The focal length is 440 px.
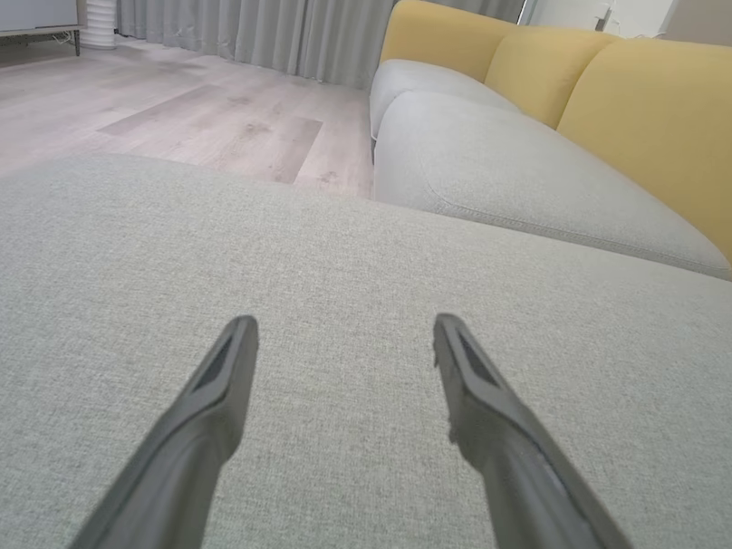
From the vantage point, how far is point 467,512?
0.630 ft

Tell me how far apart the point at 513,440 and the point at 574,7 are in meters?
3.03

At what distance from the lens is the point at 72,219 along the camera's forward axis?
319 mm

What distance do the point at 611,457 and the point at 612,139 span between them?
49.96 inches

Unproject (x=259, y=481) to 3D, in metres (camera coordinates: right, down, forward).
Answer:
(-0.045, 0.088, 0.181)

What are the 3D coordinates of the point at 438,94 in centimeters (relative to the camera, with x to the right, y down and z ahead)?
(24.2, -59.8, 150.2)

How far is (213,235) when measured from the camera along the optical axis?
33.0 centimetres

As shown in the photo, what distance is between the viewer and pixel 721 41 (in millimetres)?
1371

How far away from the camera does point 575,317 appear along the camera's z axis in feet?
1.11

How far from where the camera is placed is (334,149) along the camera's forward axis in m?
2.01

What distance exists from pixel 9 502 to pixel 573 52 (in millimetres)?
1977

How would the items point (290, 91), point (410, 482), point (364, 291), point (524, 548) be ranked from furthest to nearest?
point (290, 91) > point (364, 291) > point (410, 482) > point (524, 548)

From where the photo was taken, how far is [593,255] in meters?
0.48

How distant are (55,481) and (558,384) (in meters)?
0.26

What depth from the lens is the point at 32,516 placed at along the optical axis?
0.15 meters

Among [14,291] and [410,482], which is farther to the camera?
[14,291]

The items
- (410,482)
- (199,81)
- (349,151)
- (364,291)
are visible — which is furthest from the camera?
(199,81)

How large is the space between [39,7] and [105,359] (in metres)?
2.76

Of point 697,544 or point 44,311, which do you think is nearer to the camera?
point 697,544

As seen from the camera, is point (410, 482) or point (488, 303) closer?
point (410, 482)

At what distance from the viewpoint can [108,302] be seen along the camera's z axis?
0.25 m

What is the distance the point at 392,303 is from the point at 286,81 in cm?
336.4

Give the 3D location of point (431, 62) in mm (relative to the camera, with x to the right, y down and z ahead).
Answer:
(397, -1288, 2737)
